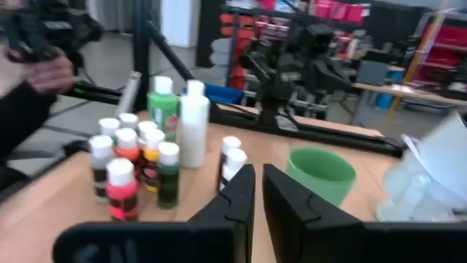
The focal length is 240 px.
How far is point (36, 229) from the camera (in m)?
0.300
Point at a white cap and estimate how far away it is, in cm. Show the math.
Pixel: (120, 167)
Edge pixels: (120, 158), (120, 185)
Span in the image = 185 - 158 = 27 px
Actual span ≈ 3.3 cm
Distance = focal length · actual span / span in the image = 240 · 3.3 / 27 = 29.3 cm
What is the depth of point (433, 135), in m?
0.329
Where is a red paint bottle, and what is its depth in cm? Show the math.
Pixel: (122, 183)
Edge pixels: (106, 189), (136, 189)
Span in the image = 136 - 106 = 30 px
Actual span ≈ 3.4 cm
Distance = focal length · actual span / span in the image = 240 · 3.4 / 30 = 27.2 cm
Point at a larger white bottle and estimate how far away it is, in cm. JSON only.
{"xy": [195, 102], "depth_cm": 40.6}
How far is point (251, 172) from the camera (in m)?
0.094
